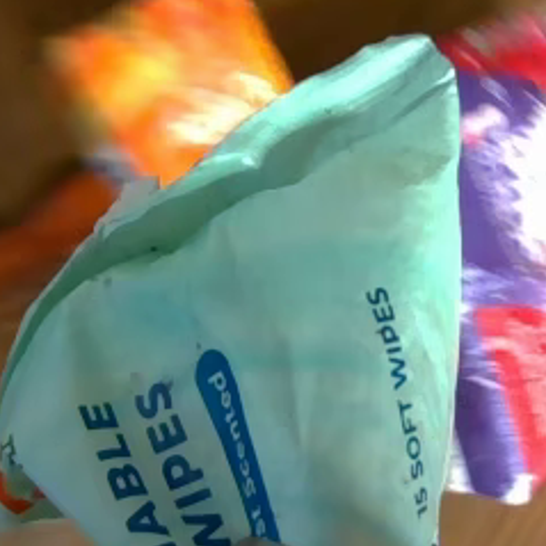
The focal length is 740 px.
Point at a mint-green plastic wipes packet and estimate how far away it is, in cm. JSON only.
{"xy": [225, 410], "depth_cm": 7.1}
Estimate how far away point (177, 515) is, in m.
0.07
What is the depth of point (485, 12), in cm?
29.6
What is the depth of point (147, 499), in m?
0.07
